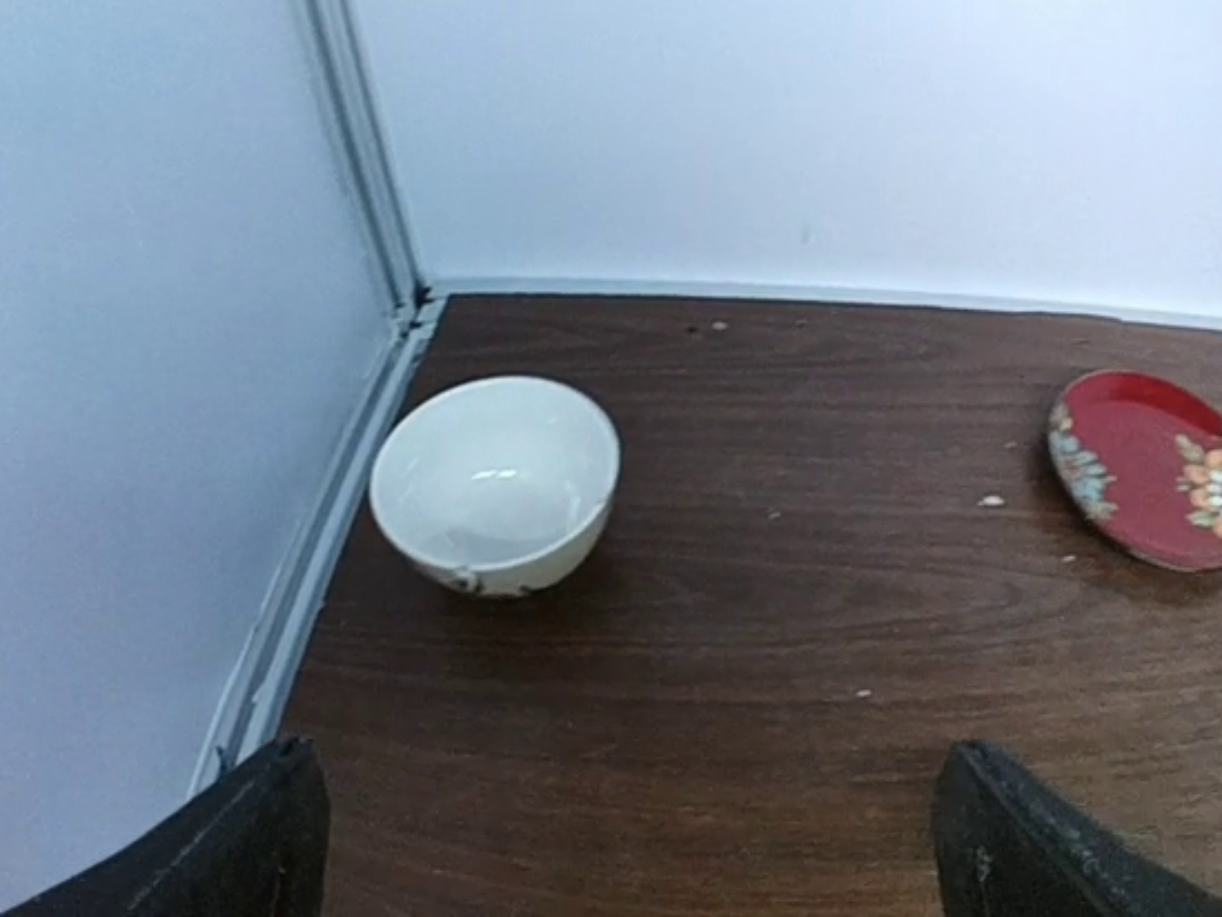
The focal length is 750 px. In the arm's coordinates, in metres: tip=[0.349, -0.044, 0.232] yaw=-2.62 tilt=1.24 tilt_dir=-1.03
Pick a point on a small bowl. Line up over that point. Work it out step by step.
Small bowl: at (495, 481)
Going straight down, the gripper lands: below the image
Error right in the image ≈ -0.083 m
Error up in the image ≈ 0.222 m
Image right, in the arm's axes = (cos(yaw), sin(yaw)) = (cos(-2.62), sin(-2.62)) = (-0.867, -0.498)
Image up, in the arm's axes = (-sin(yaw), cos(yaw)) = (0.498, -0.867)
Move = error right × image right + error up × image up = -0.083 × (-0.867, -0.498) + 0.222 × (0.498, -0.867) = (0.183, -0.151) m
Target = tip + move = (0.349, -0.044) + (0.183, -0.151) = (0.532, -0.195) m
Length of the move = √(0.183² + (-0.151)²) = 0.237 m
Lined up to begin with (within 0.02 m)? 0.237 ≥ 0.02, so no
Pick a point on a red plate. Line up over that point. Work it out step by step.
Red plate: at (1147, 459)
Going straight down, the gripper lands: below the image
Error right in the image ≈ 0.305 m
Error up in the image ≈ 0.228 m
Image right, in the arm's axes = (cos(yaw), sin(yaw)) = (cos(-2.62), sin(-2.62)) = (-0.867, -0.498)
Image up, in the arm's axes = (-sin(yaw), cos(yaw)) = (0.498, -0.867)
Move = error right × image right + error up × image up = 0.305 × (-0.867, -0.498) + 0.228 × (0.498, -0.867) = (-0.151, -0.350) m
Target = tip + move = (0.349, -0.044) + (-0.151, -0.350) = (0.198, -0.394) m
Length of the move = √((-0.151)² + (-0.350)²) = 0.381 m
Lined up to begin with (within 0.02 m)? 0.381 ≥ 0.02, so no
